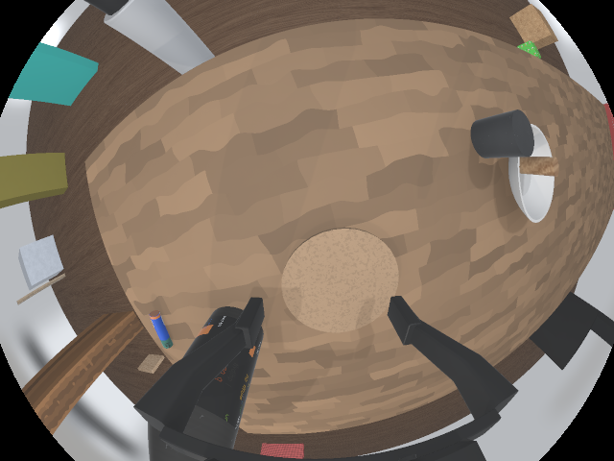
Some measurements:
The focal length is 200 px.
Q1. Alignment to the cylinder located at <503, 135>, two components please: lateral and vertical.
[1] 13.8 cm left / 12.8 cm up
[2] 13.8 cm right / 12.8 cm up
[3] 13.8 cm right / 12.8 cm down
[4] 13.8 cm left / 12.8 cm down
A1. 2

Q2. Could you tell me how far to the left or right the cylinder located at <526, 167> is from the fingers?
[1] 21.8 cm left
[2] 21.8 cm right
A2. 2

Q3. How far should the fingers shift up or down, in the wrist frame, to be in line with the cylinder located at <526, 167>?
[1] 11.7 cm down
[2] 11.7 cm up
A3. 2

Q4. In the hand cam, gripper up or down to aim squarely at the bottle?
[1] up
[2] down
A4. 2

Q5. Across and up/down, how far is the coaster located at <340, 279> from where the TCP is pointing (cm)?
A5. 1.2 cm right / 0.4 cm up.

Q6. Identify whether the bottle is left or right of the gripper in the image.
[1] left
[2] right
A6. 1

